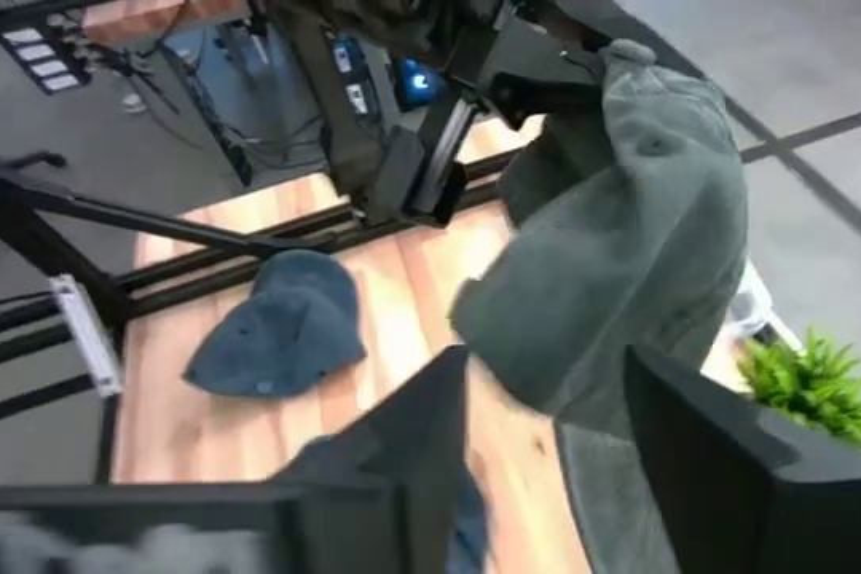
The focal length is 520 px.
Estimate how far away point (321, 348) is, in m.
0.60
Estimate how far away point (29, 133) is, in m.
2.44
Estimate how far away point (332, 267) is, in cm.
68.6
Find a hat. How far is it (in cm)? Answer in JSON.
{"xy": [283, 340], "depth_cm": 60.0}
